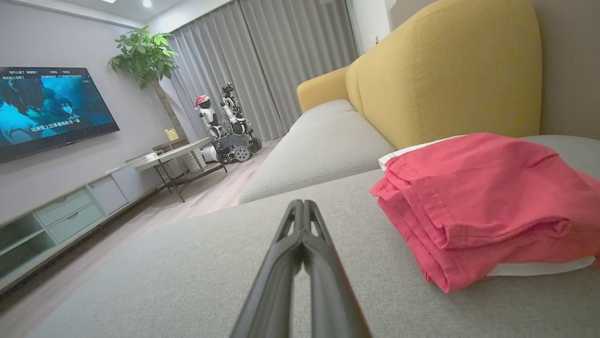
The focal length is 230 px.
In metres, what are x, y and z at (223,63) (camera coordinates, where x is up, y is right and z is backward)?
(1.914, -1.174, -3.512)

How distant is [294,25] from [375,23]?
173.8 cm

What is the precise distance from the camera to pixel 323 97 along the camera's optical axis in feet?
9.19

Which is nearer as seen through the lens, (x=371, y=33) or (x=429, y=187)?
(x=429, y=187)

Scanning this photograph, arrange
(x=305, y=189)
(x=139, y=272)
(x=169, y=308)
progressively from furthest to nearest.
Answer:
(x=305, y=189)
(x=139, y=272)
(x=169, y=308)

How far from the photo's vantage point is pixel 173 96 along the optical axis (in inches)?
143.63

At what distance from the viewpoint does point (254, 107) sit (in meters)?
3.72

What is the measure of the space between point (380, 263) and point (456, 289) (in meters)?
0.08

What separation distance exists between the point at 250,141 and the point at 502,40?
300.0 cm

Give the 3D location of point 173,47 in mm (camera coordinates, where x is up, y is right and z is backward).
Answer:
(2172, -1967, -3504)

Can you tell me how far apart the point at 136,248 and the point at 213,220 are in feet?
0.73

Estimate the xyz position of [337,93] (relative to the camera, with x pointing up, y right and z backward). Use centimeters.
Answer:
(112.1, 44.1, -274.0)

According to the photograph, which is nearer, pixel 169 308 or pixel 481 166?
pixel 481 166

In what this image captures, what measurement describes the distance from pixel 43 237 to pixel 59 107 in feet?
4.22

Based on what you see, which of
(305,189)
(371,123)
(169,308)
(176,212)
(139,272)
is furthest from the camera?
(176,212)

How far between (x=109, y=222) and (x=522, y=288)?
314.5cm

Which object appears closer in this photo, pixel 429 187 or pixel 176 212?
pixel 429 187

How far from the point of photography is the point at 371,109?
4.080ft

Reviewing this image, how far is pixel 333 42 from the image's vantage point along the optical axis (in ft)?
10.64

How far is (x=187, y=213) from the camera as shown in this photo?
1895 mm

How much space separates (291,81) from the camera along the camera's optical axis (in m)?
3.51

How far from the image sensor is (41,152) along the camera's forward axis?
1877mm

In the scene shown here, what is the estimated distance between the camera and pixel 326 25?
3175mm
